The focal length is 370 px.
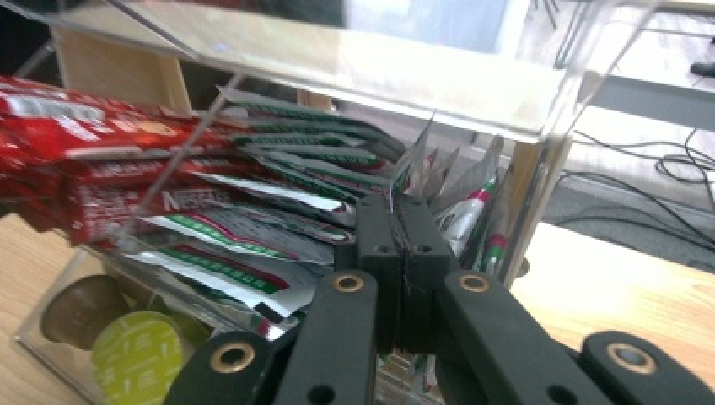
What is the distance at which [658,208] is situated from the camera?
1.522 metres

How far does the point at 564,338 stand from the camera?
331 millimetres

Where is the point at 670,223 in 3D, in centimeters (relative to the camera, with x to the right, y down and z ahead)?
(125.7, 8.7, 145.8)

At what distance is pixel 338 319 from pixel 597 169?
2.036 metres

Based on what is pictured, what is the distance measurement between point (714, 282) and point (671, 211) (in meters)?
1.464

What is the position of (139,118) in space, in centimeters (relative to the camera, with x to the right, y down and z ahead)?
(-11.0, -4.2, 18.4)

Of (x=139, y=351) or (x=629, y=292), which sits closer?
(x=139, y=351)

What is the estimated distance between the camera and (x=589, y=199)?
61.46 inches

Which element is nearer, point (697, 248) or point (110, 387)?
point (110, 387)

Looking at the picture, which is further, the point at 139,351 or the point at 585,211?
the point at 585,211

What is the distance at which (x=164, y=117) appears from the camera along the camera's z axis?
0.204 m

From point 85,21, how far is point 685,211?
2008 millimetres

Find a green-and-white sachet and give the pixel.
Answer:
(413, 159)

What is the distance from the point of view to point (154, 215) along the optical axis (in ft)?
0.476

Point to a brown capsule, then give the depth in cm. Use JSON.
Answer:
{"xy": [80, 307], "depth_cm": 24.8}

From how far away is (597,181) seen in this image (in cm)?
166.5

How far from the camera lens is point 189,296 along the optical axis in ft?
0.405

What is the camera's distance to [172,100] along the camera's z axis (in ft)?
0.918

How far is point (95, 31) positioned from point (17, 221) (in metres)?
0.387

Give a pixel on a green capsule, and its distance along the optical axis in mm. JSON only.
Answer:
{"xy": [134, 350], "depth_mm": 218}
